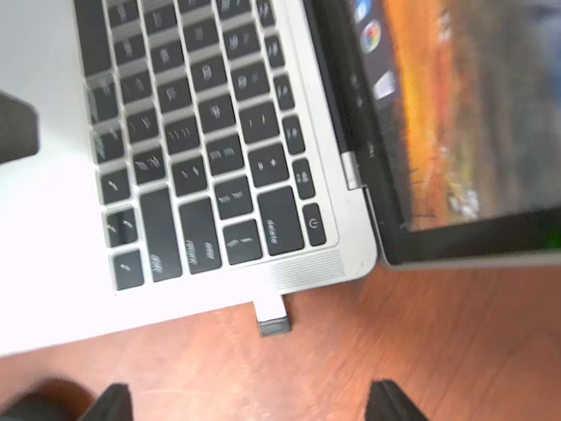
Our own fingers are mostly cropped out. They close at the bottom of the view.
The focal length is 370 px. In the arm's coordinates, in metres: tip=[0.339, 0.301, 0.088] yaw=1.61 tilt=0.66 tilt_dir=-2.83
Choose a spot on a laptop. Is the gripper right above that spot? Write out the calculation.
Laptop: at (333, 68)
Spot straight below the gripper: (292, 346)
Error right in the image ≈ 0.019 m
Error up in the image ≈ 0.114 m
Image right, in the arm's axes = (cos(yaw), sin(yaw)) = (cos(1.61), sin(1.61)) = (-0.039, 0.999)
Image up, in the arm's axes = (-sin(yaw), cos(yaw)) = (-0.999, -0.039)
Move = error right · image right + error up · image up = 0.019 · (-0.039, 0.999) + 0.114 · (-0.999, -0.039) = (-0.115, 0.015) m
Target = tip + move = (0.339, 0.301) + (-0.115, 0.015) = (0.224, 0.316) m
Distance to move = √((-0.115)² + 0.015²) = 0.116 m
Lined up (within 0.02 m)? 0.116 ≥ 0.02, so no
